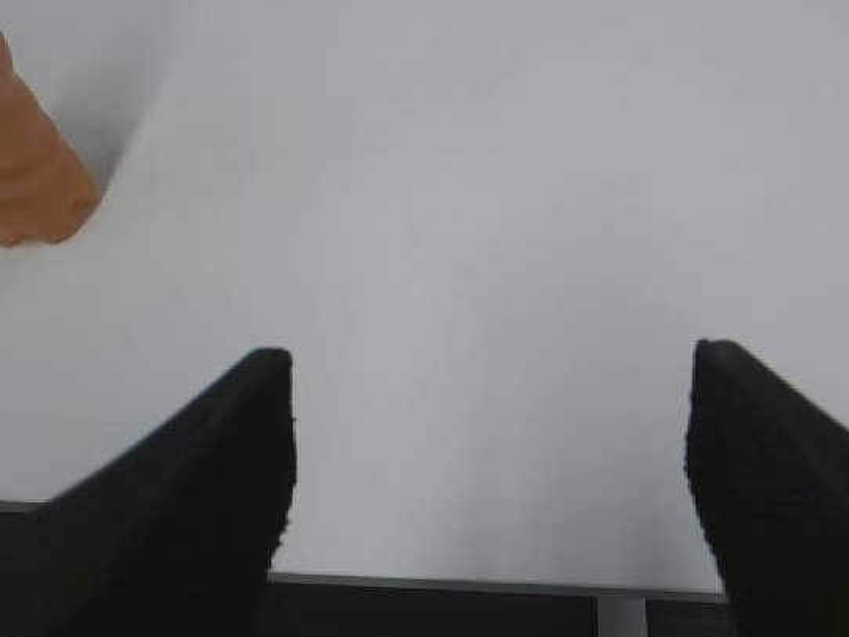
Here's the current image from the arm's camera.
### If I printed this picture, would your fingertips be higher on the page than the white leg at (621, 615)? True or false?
true

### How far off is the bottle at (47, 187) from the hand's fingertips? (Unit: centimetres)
37.1 centimetres

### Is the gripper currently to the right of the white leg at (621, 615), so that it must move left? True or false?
false

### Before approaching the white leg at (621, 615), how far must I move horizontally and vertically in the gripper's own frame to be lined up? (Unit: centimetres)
right 5.5 centimetres / down 21.2 centimetres

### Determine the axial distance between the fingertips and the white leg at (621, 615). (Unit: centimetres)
13.7 centimetres

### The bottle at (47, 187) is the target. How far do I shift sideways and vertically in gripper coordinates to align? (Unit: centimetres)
left 22.8 centimetres / down 6.7 centimetres

